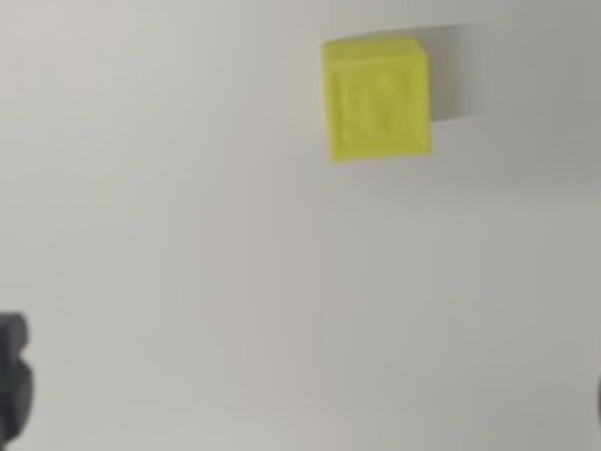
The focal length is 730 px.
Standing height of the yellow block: 5 centimetres
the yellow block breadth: 5 centimetres
